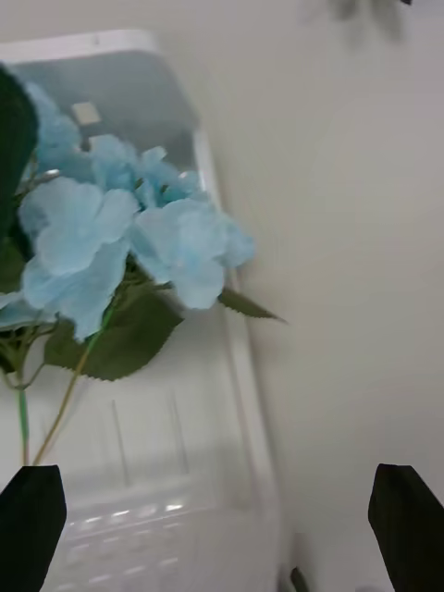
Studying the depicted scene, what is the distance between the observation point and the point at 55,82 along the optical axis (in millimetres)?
226

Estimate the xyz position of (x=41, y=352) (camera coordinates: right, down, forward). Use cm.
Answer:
(-15.5, 4.9, 31.3)

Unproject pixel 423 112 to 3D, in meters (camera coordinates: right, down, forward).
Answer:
(0.203, -0.184, 0.359)

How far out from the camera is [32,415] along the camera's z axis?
30.9 centimetres

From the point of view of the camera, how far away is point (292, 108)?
13.76 inches

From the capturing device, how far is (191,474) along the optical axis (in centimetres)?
31.5

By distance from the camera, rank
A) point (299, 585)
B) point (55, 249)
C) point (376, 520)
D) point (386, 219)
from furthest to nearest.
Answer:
point (386, 219)
point (299, 585)
point (55, 249)
point (376, 520)

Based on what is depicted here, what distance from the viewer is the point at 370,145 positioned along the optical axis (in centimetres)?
35.3

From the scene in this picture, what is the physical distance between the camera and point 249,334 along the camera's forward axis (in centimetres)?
33.4

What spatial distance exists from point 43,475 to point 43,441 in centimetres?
24.6

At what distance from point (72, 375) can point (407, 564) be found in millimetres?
286

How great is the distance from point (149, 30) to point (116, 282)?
0.29m

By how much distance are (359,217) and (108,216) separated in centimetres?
24.9

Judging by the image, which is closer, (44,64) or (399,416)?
(44,64)

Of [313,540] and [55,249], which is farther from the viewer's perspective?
[313,540]

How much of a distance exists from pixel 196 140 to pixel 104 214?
14.3 cm

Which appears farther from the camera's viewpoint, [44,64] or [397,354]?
[397,354]

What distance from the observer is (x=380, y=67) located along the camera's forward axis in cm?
35.9

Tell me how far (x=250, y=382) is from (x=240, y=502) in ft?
0.38

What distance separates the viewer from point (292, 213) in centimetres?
34.3

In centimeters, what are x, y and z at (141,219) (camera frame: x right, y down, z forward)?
(-4.5, -4.3, 20.5)

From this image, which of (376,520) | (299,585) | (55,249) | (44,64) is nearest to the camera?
(376,520)

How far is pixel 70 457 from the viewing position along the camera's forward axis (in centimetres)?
30.9
